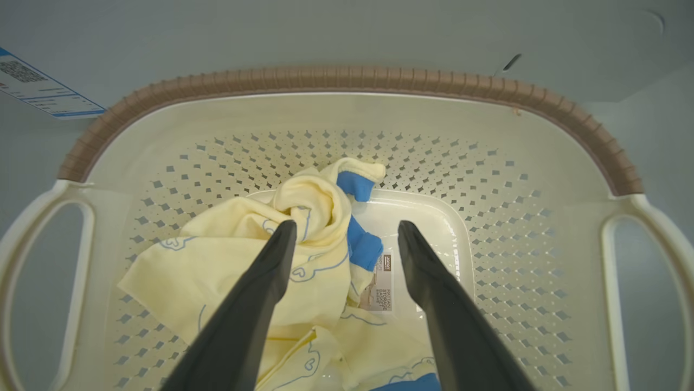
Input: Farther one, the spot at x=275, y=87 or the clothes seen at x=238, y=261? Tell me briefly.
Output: I think the clothes seen at x=238, y=261.
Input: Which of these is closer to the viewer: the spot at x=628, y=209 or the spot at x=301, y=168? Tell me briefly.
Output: It looks like the spot at x=628, y=209 is nearer.
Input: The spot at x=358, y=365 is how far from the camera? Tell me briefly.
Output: I'd estimate 22.4 centimetres.
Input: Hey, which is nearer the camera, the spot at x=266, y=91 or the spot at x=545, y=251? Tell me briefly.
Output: The closer one is the spot at x=266, y=91.
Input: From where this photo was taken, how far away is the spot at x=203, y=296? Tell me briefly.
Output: 18.2 centimetres, roughly.
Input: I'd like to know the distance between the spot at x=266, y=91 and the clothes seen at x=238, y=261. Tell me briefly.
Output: Roughly 11.8 centimetres in a straight line.
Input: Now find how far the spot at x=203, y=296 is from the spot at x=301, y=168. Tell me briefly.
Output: Estimated: 11.3 centimetres.
